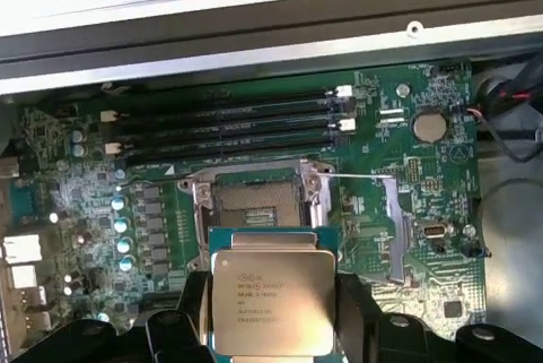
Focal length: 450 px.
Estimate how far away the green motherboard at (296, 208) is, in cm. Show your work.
True size ≈ 30.3 cm
Opposite edges: (13, 226), (477, 197)
Size in pixels = sqrt((477 - 13)^2 + (226 - 197)^2) = 465 px
Depth = focal length * true size / size in pixels = 450 * 30.3 / 465 = 29.3 cm
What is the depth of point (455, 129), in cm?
28.1
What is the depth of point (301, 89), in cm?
28.3
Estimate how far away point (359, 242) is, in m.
0.291
